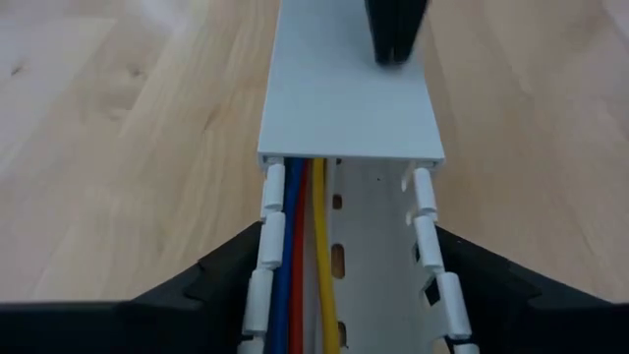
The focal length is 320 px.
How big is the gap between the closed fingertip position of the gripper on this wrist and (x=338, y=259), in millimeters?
17

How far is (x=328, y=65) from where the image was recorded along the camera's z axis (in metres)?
0.109

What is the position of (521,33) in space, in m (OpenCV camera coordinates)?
(0.137, -0.098, 0.211)

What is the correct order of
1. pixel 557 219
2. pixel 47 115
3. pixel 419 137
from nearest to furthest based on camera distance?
pixel 419 137 → pixel 557 219 → pixel 47 115

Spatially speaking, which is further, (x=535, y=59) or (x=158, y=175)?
(x=535, y=59)

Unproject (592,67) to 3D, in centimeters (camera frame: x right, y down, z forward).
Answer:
(16.7, -6.8, 19.1)

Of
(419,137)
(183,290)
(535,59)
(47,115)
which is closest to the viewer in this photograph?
(183,290)

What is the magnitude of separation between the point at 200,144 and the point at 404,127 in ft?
0.335

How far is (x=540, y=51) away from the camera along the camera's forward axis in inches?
7.87

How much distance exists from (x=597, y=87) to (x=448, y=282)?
18.3cm

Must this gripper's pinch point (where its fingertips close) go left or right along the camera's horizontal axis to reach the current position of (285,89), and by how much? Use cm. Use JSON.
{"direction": "left", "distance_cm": 2.0}

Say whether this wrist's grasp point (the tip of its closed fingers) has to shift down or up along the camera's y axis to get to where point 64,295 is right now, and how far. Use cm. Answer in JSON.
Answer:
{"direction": "down", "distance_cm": 2.3}

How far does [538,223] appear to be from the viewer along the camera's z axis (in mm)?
133

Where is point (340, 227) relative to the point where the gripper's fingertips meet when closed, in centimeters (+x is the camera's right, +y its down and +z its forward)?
(-0.1, 0.0, 1.8)

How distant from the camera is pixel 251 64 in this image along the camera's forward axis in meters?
0.190

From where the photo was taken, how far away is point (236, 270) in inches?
2.83

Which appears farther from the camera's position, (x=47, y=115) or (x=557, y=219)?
(x=47, y=115)

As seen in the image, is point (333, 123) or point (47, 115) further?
point (47, 115)

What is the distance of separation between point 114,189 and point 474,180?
0.162m

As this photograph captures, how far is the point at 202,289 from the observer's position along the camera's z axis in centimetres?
6.2

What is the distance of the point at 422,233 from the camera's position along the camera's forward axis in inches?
3.35

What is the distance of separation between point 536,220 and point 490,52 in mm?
119

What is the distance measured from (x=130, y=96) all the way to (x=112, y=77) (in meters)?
0.023

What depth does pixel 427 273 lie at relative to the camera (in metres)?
0.085

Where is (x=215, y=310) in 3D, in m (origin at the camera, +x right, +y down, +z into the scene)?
(-0.019, 0.025, 0.061)

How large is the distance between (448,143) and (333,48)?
79 mm

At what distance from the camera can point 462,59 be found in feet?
0.640
